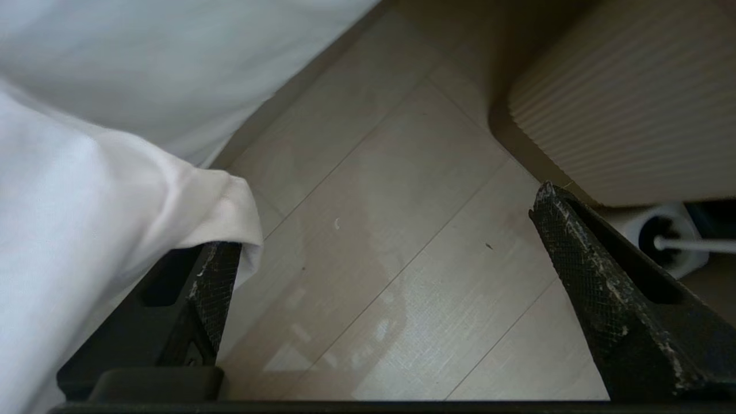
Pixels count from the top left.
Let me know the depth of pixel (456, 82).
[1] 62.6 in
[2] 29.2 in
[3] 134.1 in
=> 2
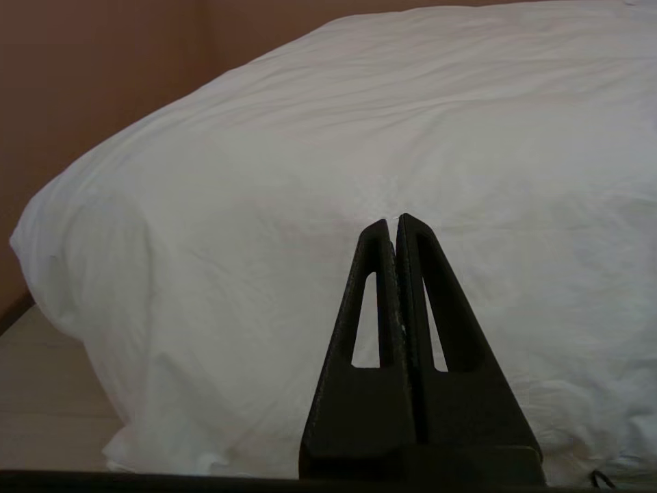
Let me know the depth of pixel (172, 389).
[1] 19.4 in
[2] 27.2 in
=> 1
